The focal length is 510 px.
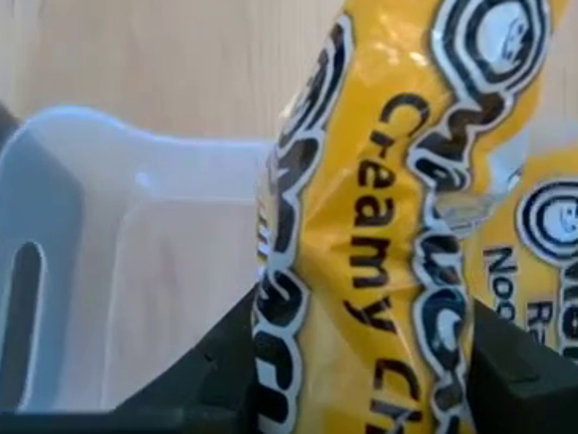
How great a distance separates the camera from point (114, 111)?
0.235 metres

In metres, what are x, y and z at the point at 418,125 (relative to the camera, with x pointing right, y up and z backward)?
(0.017, 0.012, -0.069)

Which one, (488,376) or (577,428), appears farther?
(488,376)

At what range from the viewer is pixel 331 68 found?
0.073m

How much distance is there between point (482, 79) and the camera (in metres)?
0.070

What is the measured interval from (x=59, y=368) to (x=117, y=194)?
3.04 inches

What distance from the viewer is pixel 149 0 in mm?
248

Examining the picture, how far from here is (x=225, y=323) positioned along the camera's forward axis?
8.5 cm

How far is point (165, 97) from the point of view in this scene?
0.236 metres

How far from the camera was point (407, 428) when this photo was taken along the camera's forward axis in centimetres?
6.3

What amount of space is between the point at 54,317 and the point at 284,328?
17.2cm

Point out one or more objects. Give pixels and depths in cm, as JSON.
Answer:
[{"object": "yellow packet", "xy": [409, 241], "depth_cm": 6.7}]

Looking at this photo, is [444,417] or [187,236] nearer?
[444,417]

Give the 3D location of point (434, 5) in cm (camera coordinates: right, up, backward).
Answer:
(1.9, 2.8, -6.9)

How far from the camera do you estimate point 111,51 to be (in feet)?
0.797

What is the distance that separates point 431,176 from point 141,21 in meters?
0.217

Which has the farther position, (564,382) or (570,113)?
(570,113)

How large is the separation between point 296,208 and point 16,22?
242 millimetres
